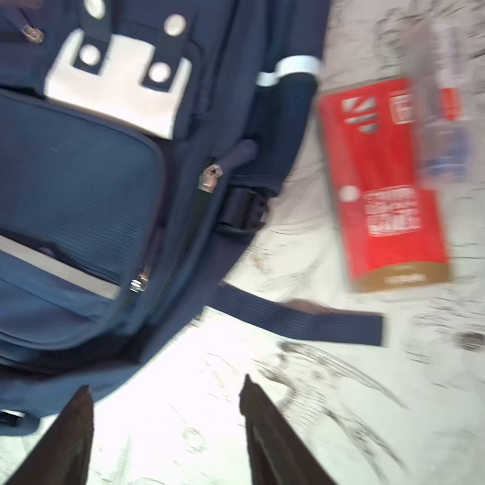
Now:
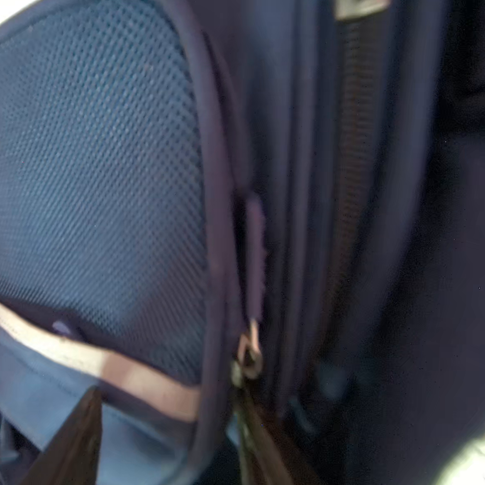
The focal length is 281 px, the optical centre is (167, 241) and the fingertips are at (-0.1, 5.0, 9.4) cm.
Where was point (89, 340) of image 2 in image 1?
[61, 261]
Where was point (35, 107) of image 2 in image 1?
[85, 152]
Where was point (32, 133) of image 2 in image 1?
[73, 157]
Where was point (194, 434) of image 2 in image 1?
[108, 307]
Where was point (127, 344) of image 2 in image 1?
[83, 266]
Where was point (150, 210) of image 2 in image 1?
[123, 217]
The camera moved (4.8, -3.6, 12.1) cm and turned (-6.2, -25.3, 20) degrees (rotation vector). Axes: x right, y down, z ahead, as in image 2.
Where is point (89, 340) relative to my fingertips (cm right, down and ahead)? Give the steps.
Same point in image 1: (61, 261)
Lens distortion: small
Without the rotation = (61, 261) rotated by (6.2, 25.3, -20) degrees = (195, 242)
Disparity in x = 195 - 89 = 106 px
Pixels from centre = 195 - 167 = 28 px
Depth = (focal length * move right - pixels from centre * move ahead) / disparity = (281 * 4.8 - 28 * 12.1) / 106 = (1348.8 - 338.8) / 106 = 1010 / 106 = 9.5 cm
Right of the camera: about -2.6 cm
Down from the camera: about 3.2 cm
Offset = (right, down, depth) - fingertips = (-2.6, 3.2, 9.5) - (-0.1, 5.0, 9.4) = (-2.5, -1.8, 0.1) cm
Between the fingers? maybe
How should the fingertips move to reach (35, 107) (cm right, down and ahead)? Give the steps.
Same point in image 1: (85, 152)
Lens distortion: small
Without the rotation = (85, 152) rotated by (6.2, 25.3, -20) degrees = (178, 135)
Disparity in x = 178 - 35 = 143 px
Pixels from centre = 178 - 167 = 11 px
Depth = (focal length * move right - pixels from centre * move ahead) / disparity = (281 * 4.8 - 11 * 12.1) / 143 = (1348.8 - 133.1) / 143 = 1215.7 / 143 = 8.5 cm
Right of the camera: about -4.0 cm
Down from the camera: about -3.8 cm
Offset = (right, down, depth) - fingertips = (-4.0, -3.8, 8.5) - (-0.1, 5.0, 9.4) = (-3.9, -8.8, -0.9) cm
Between the fingers? no
